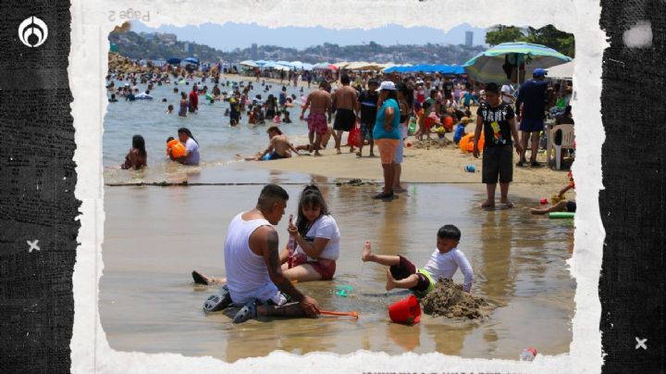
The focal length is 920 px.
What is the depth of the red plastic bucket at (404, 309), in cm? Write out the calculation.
Edge pixels: (388, 309), (421, 309)
True size ≈ 21.0 cm
Size in pixels = 421 − 388 = 33 px
Depth = focal length × true size ÷ size in pixels = 920 × 21.0 ÷ 33 = 585.5 cm
